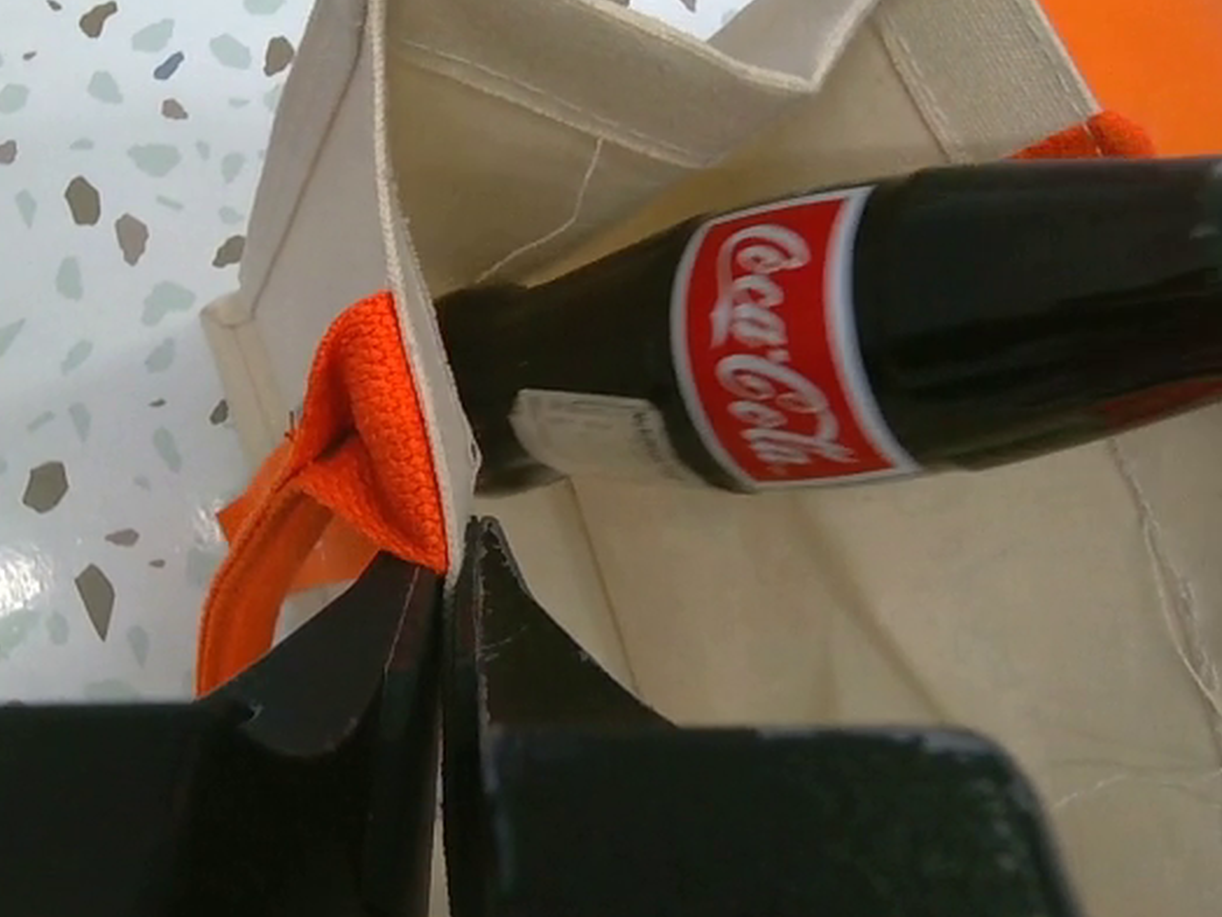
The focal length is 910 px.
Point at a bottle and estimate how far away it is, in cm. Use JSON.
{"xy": [994, 313], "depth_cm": 14.0}
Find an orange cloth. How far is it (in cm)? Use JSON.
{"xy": [1139, 10], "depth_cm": 54.6}
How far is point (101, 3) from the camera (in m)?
0.378
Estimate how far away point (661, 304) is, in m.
0.181
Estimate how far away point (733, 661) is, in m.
0.322
